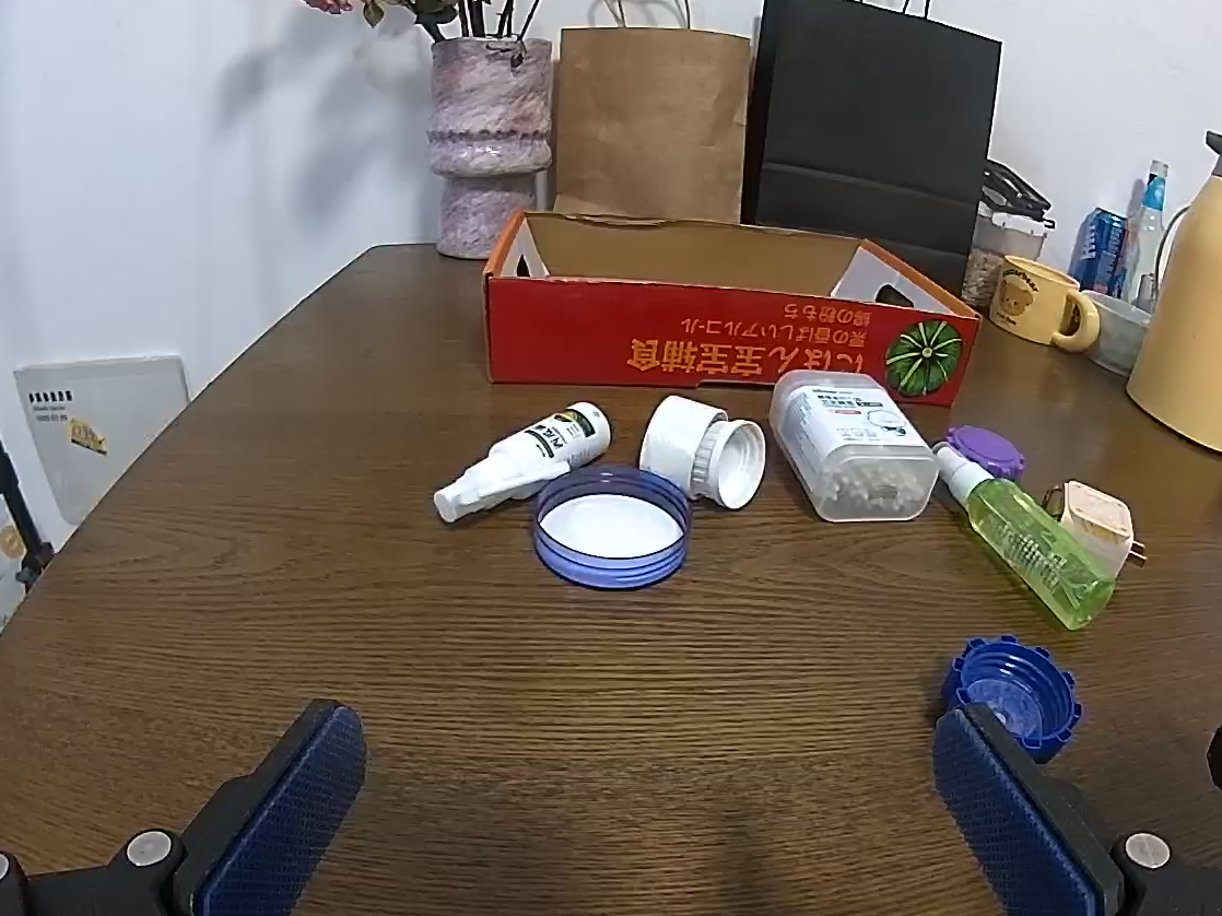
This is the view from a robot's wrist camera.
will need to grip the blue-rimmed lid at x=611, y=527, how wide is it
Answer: 6.8 cm
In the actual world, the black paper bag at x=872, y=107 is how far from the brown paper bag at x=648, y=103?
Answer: 23.2 cm
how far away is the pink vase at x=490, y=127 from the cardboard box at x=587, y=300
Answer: 32.8 cm
